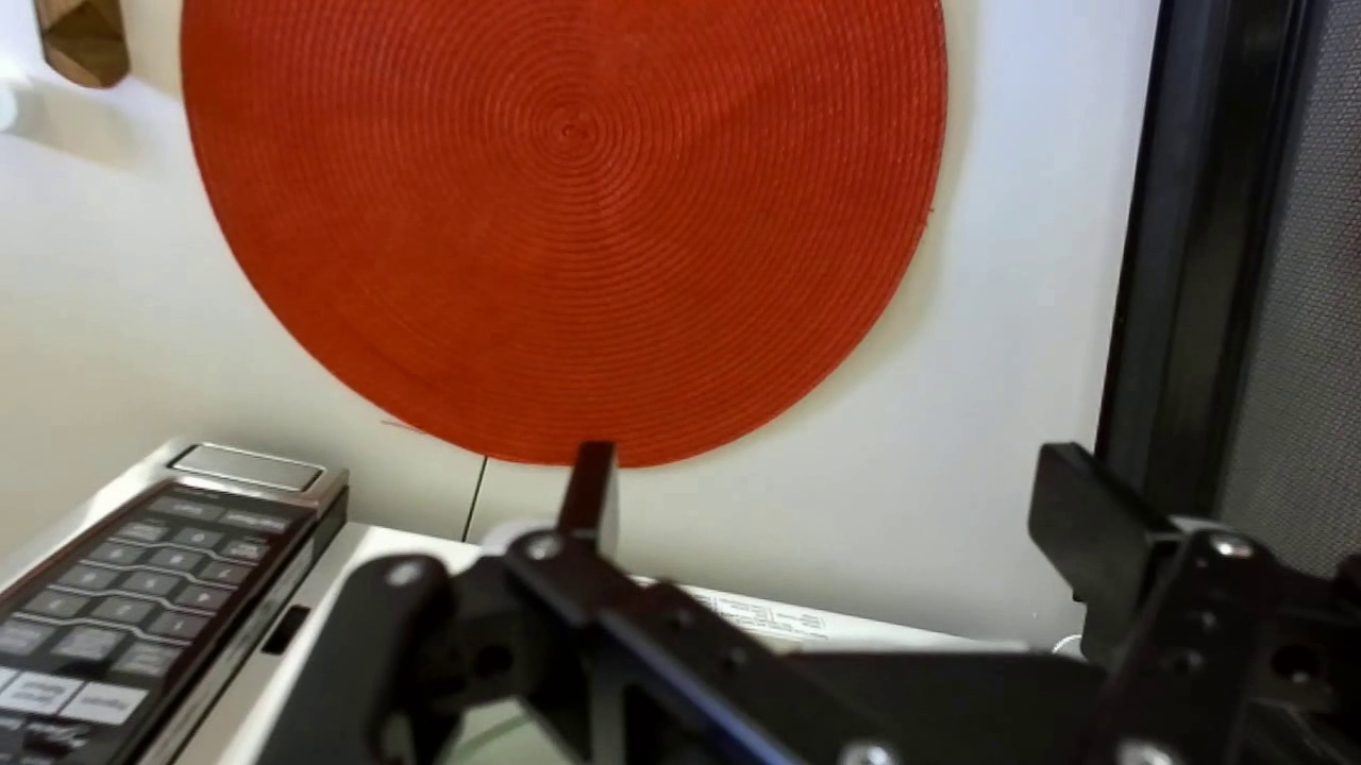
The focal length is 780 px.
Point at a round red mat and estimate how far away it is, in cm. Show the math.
Location: (574, 213)
Endpoints: (223, 234), (922, 234)
Size in pixels = 922 - 223 = 699 px
True size ≈ 36.2 cm
Depth = focal length × true size / size in pixels = 780 × 36.2 / 699 = 40.4 cm
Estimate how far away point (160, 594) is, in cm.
30.2
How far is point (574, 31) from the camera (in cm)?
37.3
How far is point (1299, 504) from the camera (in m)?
0.370
